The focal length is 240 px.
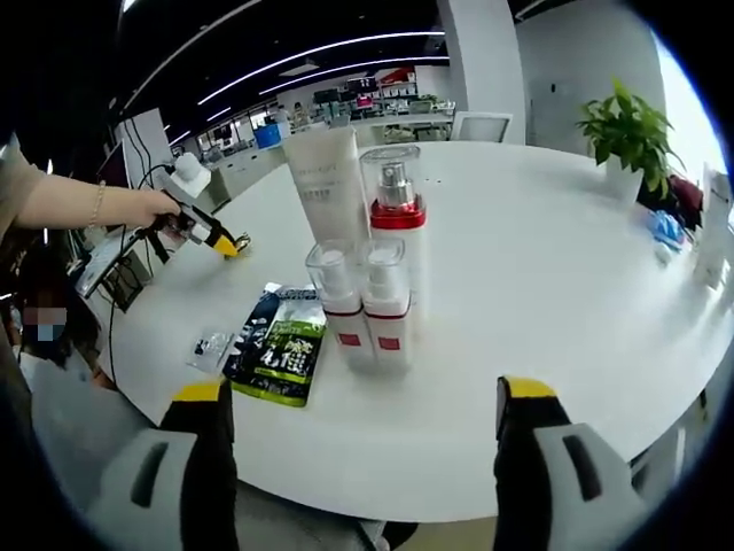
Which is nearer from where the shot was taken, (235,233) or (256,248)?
(256,248)

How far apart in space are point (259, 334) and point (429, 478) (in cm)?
22.8

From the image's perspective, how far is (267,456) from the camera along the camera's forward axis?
0.149m

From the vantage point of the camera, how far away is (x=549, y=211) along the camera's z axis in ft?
1.164

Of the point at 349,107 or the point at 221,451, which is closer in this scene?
the point at 221,451

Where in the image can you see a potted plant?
(629, 136)

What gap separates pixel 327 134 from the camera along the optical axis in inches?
5.46

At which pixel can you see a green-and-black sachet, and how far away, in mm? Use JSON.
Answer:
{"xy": [278, 346], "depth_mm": 240}

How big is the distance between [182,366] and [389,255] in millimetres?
302

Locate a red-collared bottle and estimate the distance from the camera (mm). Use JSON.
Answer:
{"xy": [393, 215], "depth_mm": 152}

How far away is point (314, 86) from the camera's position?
416.0 centimetres

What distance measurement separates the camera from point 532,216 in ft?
1.152

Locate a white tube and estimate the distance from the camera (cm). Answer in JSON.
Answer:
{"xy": [325, 181], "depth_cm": 15.8}

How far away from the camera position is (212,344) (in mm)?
257

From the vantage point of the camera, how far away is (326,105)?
4.282 m

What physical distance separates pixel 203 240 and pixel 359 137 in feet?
6.919

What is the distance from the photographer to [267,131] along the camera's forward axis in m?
2.268

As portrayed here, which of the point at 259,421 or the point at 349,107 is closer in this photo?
the point at 259,421

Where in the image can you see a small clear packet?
(211, 346)

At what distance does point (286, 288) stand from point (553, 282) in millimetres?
351

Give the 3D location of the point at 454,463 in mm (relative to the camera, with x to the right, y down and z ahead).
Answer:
(66, 137, 127)

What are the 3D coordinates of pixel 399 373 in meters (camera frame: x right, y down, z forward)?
(0.031, 0.086, 0.198)
